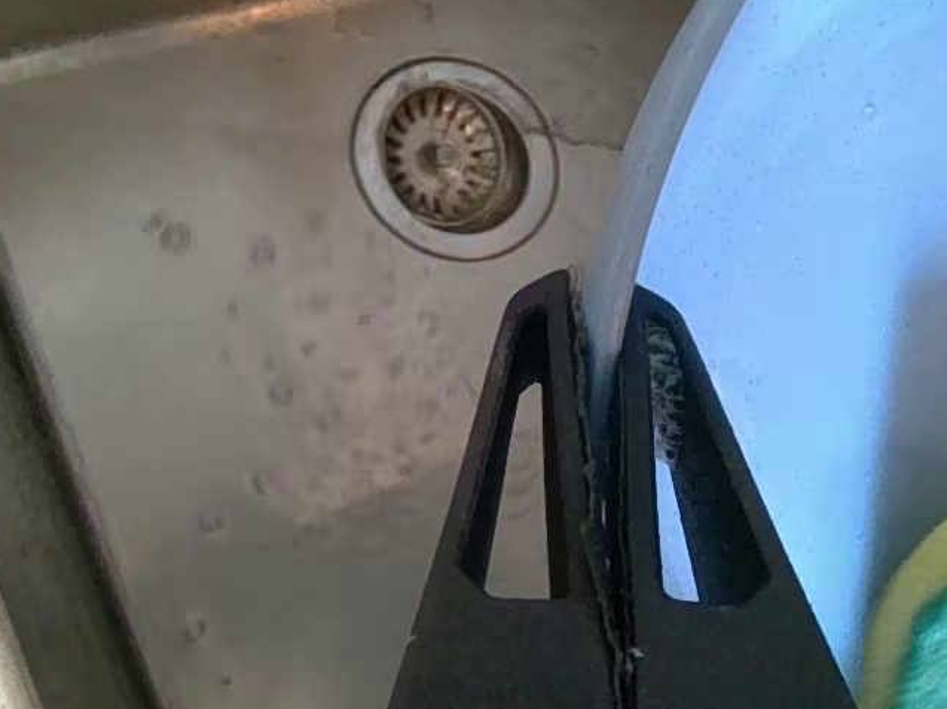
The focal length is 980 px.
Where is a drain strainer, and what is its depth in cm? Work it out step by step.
Pixel: (454, 150)
Opposite edges: (454, 61), (454, 257)
Size in pixels = 257 - 61 = 196 px
True size ≈ 11.4 cm
Distance = focal length × true size / size in pixels = 980 × 11.4 / 196 = 57.0 cm
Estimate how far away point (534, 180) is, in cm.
55.7
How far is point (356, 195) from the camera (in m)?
0.515
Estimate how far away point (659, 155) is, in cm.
11.8
